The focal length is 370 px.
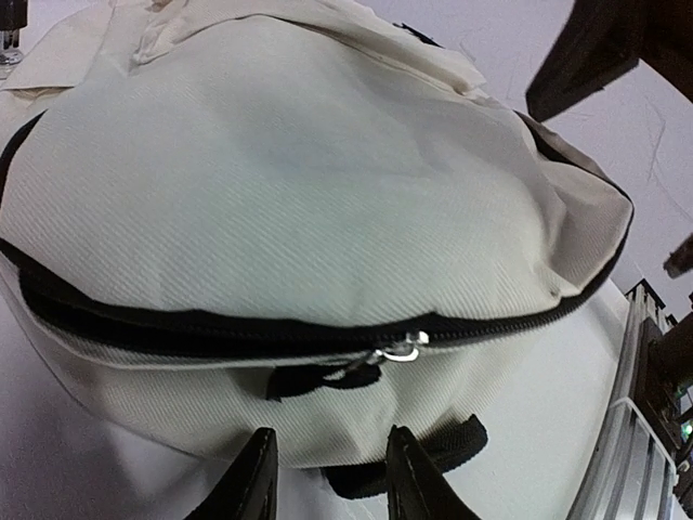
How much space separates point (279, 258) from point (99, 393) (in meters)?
0.08

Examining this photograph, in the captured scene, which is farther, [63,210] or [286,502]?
[286,502]

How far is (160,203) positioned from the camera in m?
0.06

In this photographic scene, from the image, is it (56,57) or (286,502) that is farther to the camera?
(56,57)

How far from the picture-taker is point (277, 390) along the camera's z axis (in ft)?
0.28

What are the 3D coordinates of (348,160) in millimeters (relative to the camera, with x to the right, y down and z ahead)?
(2, -21, 82)

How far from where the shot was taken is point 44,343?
96mm

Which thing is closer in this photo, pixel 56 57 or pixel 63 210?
pixel 63 210

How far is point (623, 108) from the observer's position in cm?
37.5

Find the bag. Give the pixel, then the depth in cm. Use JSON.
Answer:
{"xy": [303, 185], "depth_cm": 7.0}

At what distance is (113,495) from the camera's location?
0.261 ft

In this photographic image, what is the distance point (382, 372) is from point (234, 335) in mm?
53

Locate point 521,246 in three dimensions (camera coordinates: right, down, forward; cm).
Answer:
(4.5, -0.2, 8.2)

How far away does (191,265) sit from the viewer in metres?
0.06

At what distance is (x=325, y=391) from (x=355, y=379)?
0.01m

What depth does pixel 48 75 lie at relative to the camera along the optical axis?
0.15 m

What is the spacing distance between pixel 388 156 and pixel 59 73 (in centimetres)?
20.2

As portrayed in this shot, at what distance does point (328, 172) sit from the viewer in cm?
7.5
